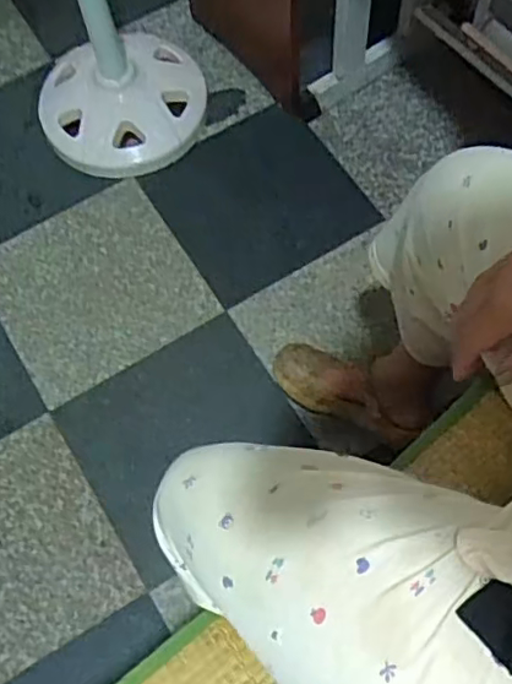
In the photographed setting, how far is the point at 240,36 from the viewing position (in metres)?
1.244

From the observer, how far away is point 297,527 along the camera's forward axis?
0.399 metres

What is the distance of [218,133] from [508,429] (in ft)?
2.869

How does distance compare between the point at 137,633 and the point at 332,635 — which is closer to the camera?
the point at 332,635

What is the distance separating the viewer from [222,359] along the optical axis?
3.449 feet

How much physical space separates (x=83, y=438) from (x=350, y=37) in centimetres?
80.2

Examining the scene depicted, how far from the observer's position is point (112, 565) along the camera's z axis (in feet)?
3.044

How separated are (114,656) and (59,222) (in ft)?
2.222

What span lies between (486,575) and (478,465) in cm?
14.8

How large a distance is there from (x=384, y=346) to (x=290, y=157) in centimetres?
36.9

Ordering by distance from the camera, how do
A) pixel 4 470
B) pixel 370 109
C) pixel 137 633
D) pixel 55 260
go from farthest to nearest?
pixel 370 109 > pixel 55 260 > pixel 4 470 > pixel 137 633

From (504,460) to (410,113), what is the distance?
0.917m

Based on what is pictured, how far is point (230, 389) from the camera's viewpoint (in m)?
1.023

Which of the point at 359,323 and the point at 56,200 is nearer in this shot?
the point at 359,323

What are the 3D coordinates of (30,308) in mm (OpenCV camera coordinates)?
(-352, -50, 1092)

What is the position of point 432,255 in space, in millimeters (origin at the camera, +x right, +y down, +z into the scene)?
(147, -70, 576)

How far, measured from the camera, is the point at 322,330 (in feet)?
3.486

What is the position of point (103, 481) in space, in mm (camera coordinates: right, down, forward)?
(-215, 198, 969)

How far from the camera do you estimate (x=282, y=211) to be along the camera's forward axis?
1.148 m

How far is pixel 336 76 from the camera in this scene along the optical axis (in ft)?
4.035

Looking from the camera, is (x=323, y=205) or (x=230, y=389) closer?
(x=230, y=389)

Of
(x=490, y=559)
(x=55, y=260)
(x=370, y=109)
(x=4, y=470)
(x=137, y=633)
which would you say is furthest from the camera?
(x=370, y=109)

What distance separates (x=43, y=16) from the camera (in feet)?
4.278
